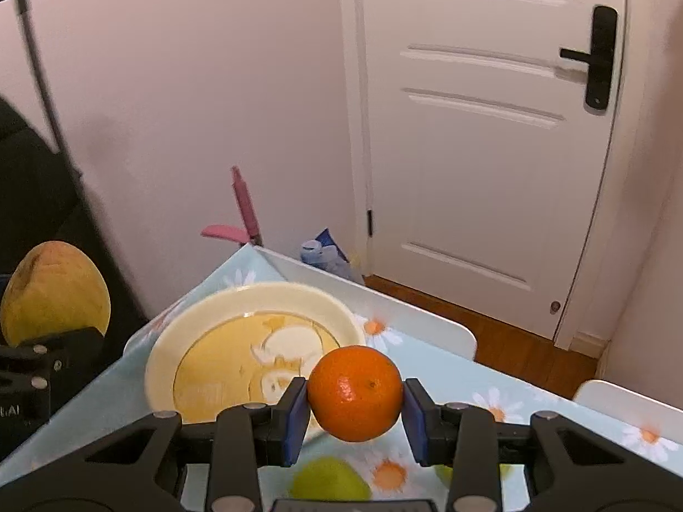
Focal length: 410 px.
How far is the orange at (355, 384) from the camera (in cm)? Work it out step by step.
Physical size ≈ 3.1 cm
Endpoints: (355, 346), (355, 441)
Size in pixels = 441 − 346 = 95 px
Distance from the camera = focal length × physical size ÷ size in pixels = 410 × 3.1 ÷ 95 = 13.4 cm
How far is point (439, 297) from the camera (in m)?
1.537
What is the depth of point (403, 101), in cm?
114.8
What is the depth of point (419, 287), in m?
1.572
